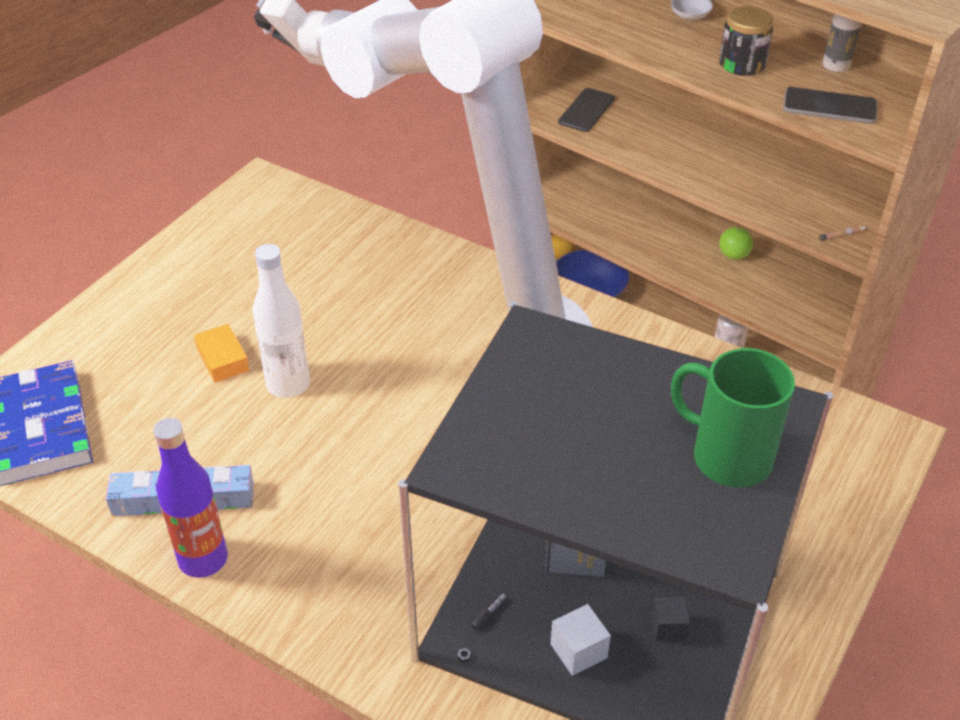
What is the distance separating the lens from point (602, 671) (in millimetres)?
1314

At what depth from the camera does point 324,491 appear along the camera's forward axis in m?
1.508

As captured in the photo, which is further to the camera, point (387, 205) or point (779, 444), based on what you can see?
point (387, 205)

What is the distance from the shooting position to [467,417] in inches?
46.42

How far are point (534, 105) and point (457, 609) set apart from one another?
143.2cm

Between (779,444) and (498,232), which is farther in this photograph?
(498,232)

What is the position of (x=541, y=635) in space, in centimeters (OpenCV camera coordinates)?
(6.9, 31.0, 134.6)

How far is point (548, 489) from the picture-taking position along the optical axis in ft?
3.657

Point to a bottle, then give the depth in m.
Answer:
(279, 328), 1.533 m

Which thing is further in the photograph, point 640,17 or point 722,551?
point 640,17

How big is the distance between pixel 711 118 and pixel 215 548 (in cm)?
154.0

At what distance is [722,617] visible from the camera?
1364 mm

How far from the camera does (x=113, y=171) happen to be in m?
3.572

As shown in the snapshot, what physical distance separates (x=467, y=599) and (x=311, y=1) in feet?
11.073

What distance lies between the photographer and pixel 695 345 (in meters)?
1.697

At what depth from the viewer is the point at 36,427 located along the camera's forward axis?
1547 millimetres

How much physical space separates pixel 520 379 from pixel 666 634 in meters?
0.351

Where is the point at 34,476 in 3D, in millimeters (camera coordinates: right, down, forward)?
(-567, 148, 1523)
